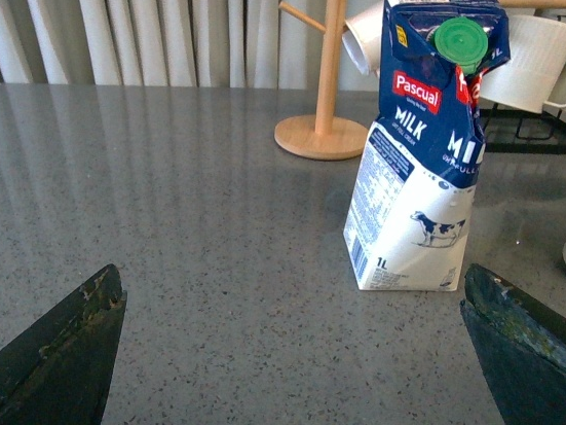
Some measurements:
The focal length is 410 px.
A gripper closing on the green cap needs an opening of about 30 mm.
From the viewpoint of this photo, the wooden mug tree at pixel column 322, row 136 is 538 mm away.
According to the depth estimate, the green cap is 229 mm from the camera.
